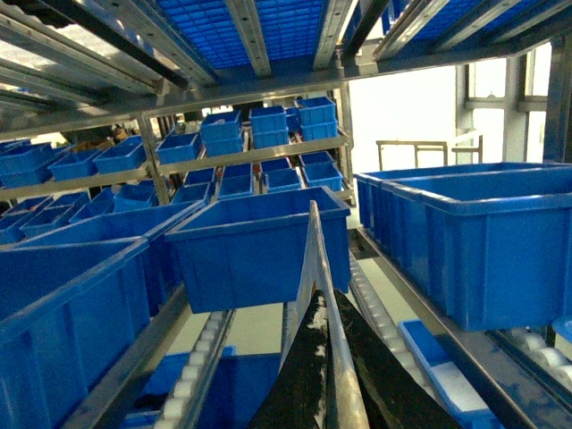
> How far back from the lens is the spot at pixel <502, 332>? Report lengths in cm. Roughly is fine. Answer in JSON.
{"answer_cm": 46}
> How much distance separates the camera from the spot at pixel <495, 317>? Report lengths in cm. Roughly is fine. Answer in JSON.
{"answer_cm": 46}
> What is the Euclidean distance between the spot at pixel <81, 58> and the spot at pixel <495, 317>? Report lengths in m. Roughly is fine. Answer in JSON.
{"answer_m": 0.74}
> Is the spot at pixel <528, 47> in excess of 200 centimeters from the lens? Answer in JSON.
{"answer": false}
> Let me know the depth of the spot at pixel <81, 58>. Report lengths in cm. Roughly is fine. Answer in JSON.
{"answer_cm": 59}
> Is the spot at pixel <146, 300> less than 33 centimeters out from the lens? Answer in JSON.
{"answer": false}
